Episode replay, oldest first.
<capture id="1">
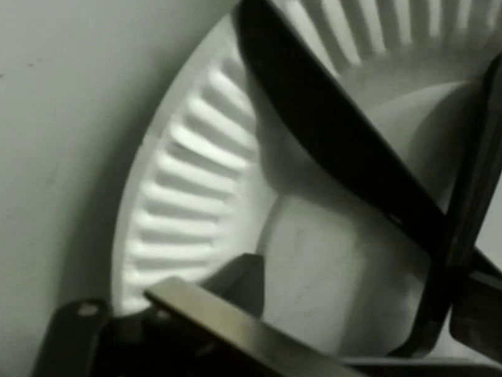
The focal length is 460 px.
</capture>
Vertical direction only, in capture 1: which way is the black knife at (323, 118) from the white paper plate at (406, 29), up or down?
down
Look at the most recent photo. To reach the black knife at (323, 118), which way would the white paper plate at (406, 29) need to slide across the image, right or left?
left
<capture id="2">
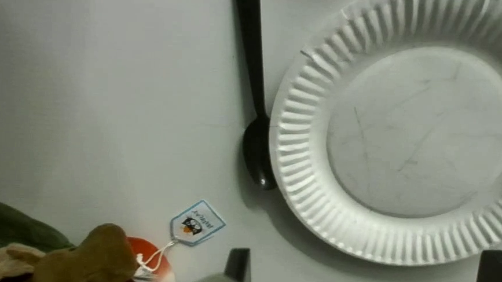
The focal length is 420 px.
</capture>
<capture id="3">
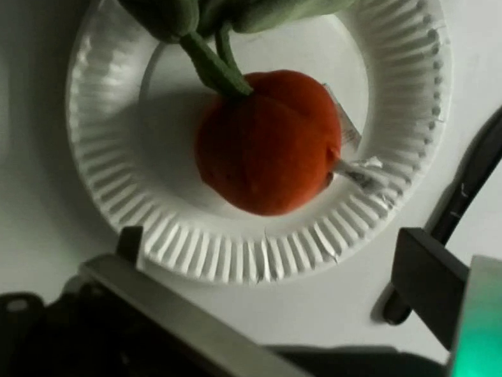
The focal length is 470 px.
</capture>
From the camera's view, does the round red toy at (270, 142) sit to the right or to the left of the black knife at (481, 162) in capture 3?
left
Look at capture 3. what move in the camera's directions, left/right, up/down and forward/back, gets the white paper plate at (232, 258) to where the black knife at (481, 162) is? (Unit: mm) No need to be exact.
165 to the right, 63 up and 1 forward
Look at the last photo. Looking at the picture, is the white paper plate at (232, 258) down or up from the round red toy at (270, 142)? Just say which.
down
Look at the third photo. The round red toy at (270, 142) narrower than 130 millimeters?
yes
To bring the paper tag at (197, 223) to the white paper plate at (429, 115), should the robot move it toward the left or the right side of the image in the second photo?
right
